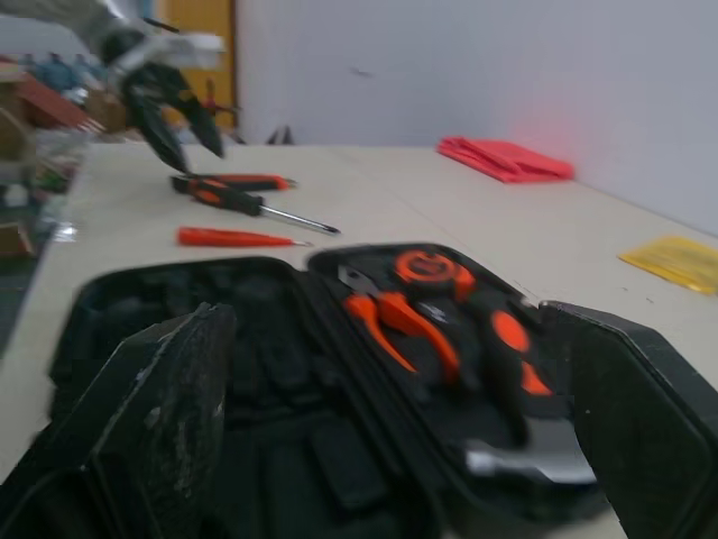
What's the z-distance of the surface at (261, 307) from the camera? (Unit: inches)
About 13 inches.
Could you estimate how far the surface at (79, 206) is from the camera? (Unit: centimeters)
About 48 centimeters.
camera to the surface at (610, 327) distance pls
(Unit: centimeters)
About 7 centimeters.
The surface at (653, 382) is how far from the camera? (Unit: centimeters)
About 6 centimeters.
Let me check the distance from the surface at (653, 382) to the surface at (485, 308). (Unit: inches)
About 10 inches.
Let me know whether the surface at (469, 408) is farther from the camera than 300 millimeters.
No.
